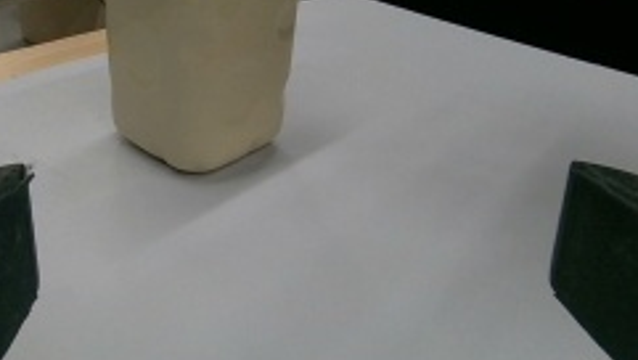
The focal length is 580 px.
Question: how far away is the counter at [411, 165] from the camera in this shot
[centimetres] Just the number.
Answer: 34.8

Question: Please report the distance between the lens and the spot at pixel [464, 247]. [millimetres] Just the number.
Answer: 289

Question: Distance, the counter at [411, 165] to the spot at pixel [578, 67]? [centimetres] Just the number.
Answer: 25.8

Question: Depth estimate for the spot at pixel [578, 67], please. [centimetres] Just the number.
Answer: 52.4

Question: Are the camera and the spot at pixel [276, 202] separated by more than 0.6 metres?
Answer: no

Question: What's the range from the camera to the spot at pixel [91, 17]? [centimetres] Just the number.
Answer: 162.0

